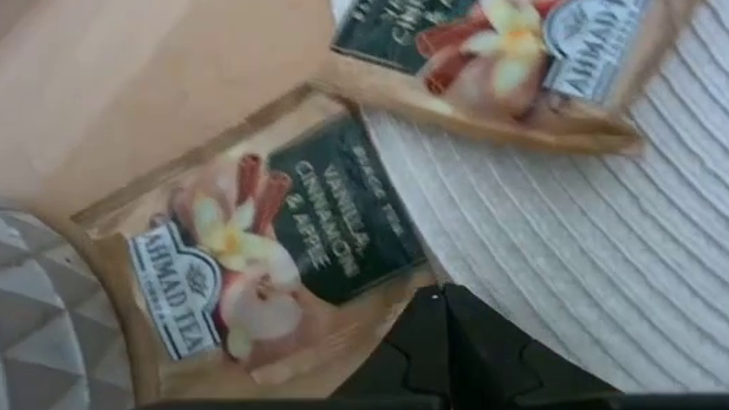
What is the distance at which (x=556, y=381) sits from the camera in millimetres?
59

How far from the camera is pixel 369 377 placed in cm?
6.3

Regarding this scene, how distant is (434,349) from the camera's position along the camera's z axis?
0.072m

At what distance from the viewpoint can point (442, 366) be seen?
69 mm

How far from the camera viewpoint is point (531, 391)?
0.185 ft

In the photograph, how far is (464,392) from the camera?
0.256 feet

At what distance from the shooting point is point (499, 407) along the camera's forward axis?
0.198 feet
